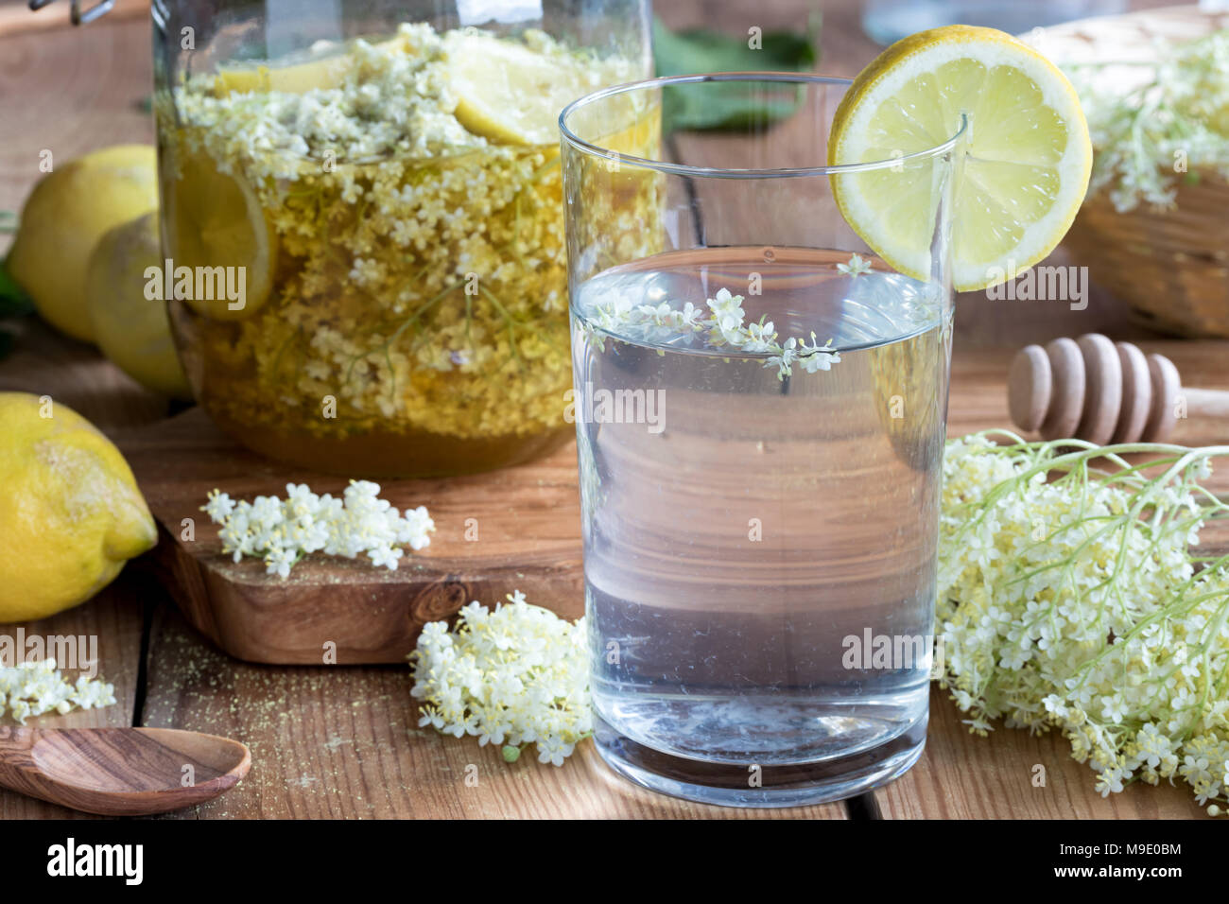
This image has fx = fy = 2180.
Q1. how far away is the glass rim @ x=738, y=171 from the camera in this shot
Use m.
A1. Approx. 0.376 m

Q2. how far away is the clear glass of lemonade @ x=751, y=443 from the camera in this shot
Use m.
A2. Approx. 0.390 m

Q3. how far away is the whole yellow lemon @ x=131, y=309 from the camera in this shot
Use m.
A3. Approx. 0.549 m

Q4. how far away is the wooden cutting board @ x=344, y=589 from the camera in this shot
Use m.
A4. Approx. 0.457 m

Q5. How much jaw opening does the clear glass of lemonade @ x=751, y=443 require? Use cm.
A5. Approx. 6.7 cm

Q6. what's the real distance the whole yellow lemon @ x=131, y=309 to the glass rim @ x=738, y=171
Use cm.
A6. Approx. 22.4 cm

